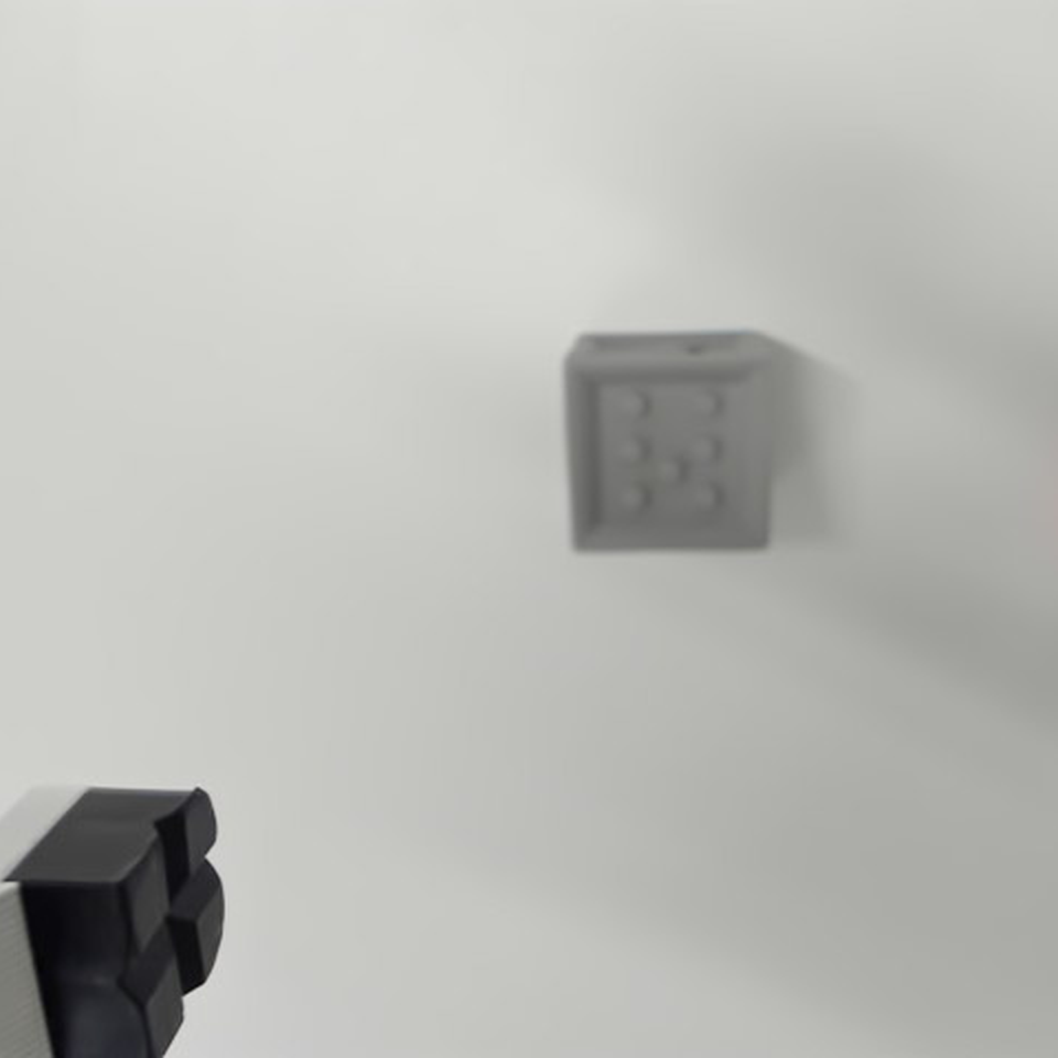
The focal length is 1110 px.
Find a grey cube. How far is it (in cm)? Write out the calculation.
Position in the image: (668, 408)
Opposite edges: (569, 441), (768, 441)
Size in pixels = 768 - 569 = 199 px
Actual size ≈ 5.3 cm
Distance from the camera = focal length × actual size / size in pixels = 1110 × 5.3 / 199 = 29.6 cm
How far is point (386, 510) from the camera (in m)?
0.358
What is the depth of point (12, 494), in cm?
35.7
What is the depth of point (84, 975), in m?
0.089
